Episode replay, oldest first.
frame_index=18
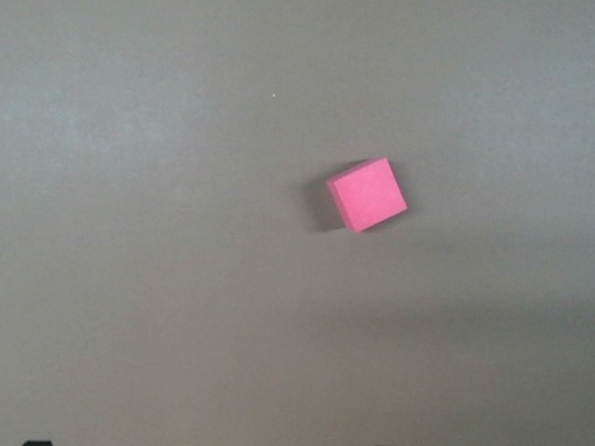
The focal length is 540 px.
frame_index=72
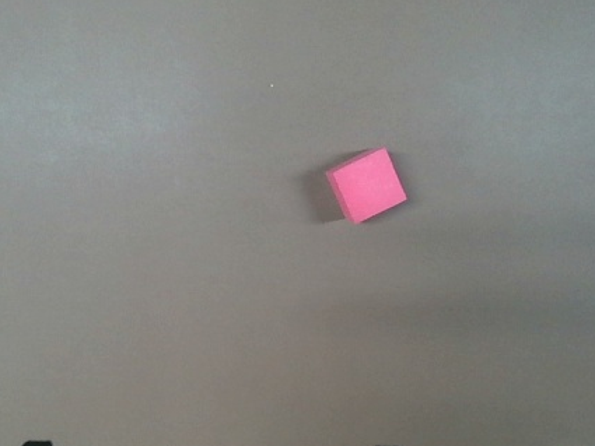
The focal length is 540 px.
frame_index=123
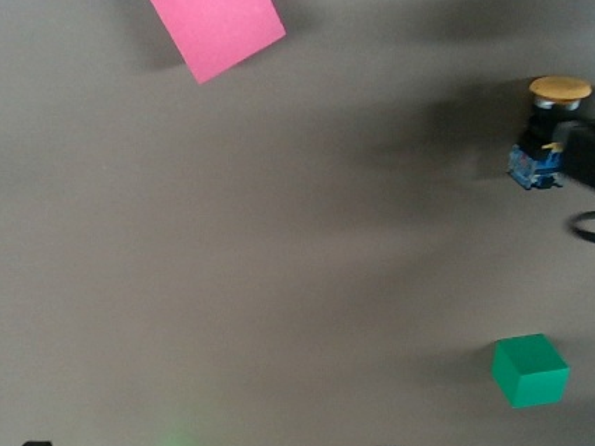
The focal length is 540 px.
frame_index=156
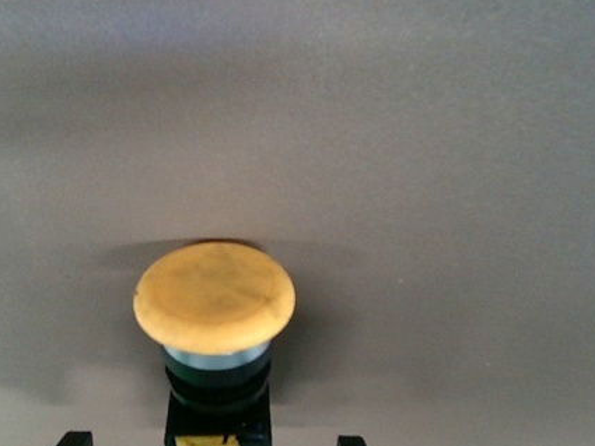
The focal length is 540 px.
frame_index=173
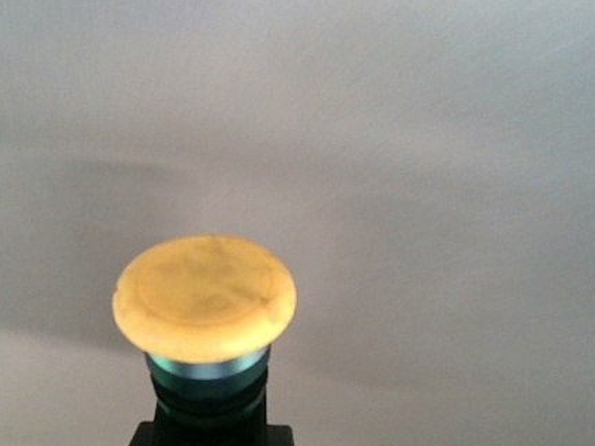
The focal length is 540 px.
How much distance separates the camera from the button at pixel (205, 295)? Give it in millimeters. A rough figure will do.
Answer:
116mm.
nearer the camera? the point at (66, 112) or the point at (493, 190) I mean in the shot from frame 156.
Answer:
The point at (66, 112) sits closer.
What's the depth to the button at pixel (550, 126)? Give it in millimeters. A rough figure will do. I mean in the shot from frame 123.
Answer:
The button at pixel (550, 126) sits about 416mm away.
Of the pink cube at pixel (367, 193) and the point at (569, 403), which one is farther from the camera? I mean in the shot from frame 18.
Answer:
My answer is the point at (569, 403).
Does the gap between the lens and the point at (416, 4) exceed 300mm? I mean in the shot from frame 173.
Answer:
no
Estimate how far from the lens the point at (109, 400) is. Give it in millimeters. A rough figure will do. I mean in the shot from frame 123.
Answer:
Depth: 529mm.
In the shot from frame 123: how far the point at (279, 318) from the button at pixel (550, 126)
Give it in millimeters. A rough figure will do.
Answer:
They're about 271mm apart.
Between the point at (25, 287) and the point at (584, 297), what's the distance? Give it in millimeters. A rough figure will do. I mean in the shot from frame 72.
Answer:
About 666mm apart.
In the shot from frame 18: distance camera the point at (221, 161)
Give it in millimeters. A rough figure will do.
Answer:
623mm from the camera.
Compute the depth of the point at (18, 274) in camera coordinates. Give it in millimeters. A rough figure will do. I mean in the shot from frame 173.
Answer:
It's about 205mm away.
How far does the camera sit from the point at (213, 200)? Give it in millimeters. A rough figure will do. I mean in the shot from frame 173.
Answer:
198mm or so.
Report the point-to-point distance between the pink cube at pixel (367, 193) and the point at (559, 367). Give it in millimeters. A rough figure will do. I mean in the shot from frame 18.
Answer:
Best guess: 335mm.
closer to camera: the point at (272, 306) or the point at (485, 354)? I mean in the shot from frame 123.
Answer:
The point at (272, 306), by the look of it.
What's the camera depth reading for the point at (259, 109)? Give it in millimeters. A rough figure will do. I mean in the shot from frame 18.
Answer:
Somewhere near 620mm.
